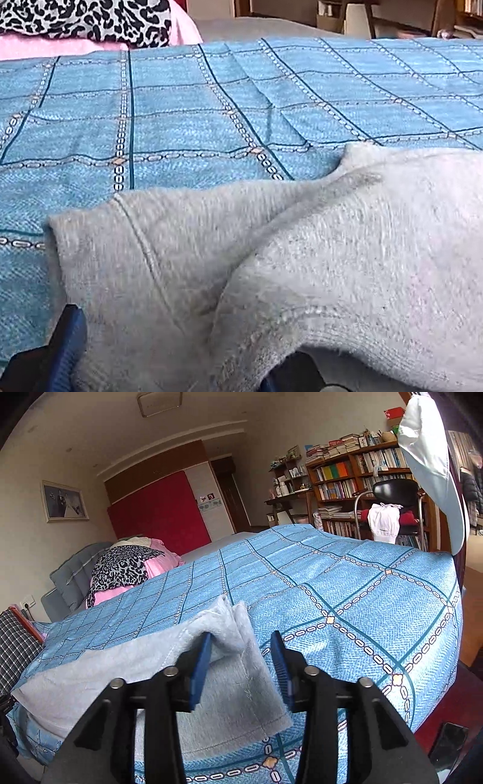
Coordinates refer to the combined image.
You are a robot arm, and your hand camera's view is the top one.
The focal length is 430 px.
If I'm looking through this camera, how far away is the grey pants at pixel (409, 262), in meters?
0.202 m

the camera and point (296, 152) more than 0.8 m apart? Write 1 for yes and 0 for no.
0

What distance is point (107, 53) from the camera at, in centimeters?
72.6 cm

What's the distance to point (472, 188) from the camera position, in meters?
0.285 m

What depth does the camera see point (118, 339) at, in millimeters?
144 mm

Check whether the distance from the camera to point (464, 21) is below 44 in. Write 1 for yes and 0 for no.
0

